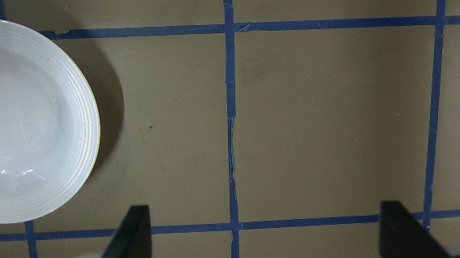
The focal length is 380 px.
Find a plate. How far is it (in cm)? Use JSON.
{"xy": [36, 118], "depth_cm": 42.0}
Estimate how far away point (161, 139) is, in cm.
43.7
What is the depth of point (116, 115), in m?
0.430
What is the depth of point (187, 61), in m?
0.421
